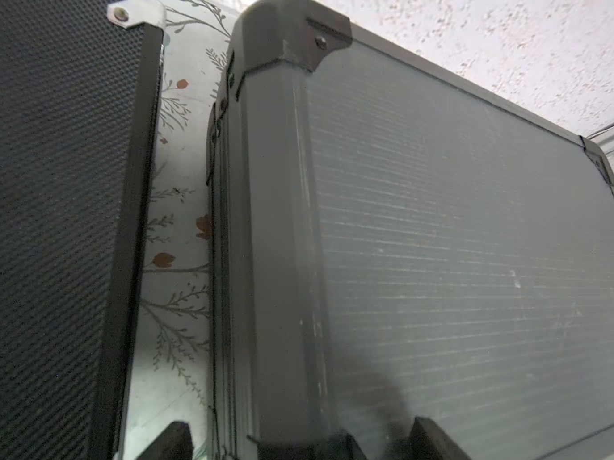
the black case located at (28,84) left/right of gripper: left
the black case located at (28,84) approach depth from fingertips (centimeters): 5.8
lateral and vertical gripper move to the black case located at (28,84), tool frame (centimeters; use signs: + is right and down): [-9.7, -9.4]
